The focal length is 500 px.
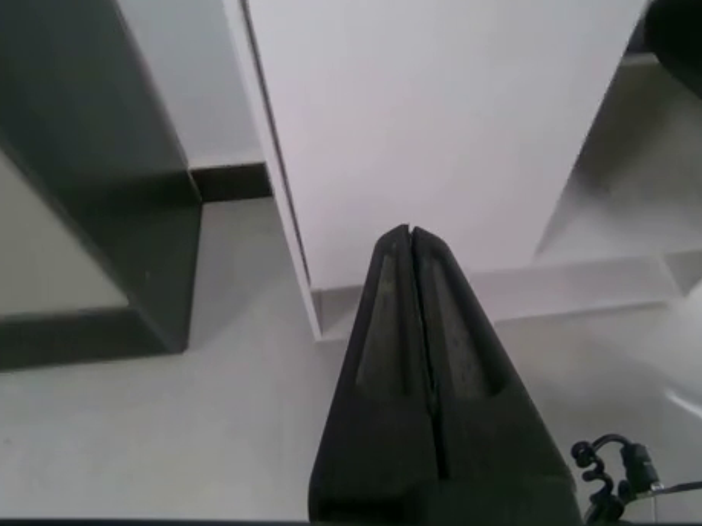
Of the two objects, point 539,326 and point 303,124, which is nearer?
point 303,124

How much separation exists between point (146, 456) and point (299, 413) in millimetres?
172

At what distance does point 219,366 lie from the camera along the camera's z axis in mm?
608

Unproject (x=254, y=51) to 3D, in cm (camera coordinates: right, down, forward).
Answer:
(-5.7, -12.5, 29.7)

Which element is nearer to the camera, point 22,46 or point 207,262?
point 22,46

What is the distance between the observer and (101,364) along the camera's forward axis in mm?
613

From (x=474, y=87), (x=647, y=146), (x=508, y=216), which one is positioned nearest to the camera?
(x=474, y=87)

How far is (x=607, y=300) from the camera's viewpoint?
593 millimetres

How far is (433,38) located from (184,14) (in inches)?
13.72

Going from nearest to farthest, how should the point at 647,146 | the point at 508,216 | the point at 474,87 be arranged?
the point at 474,87 < the point at 508,216 < the point at 647,146

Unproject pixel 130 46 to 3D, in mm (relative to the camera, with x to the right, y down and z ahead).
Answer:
(-236, -233, 544)

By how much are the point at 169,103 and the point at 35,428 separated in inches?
16.13

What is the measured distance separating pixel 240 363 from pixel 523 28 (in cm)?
47.2

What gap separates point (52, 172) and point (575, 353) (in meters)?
0.567

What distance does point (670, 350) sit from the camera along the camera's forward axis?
585 mm

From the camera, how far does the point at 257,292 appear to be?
0.664m

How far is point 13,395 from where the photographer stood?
1.965ft

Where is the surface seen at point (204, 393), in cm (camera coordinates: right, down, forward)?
(-17.1, 15.3, 58.9)

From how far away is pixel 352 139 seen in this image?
0.356 meters

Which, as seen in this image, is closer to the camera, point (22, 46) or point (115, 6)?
point (22, 46)

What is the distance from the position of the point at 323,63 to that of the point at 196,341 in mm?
429

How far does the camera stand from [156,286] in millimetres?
555

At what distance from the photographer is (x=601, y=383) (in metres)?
0.570
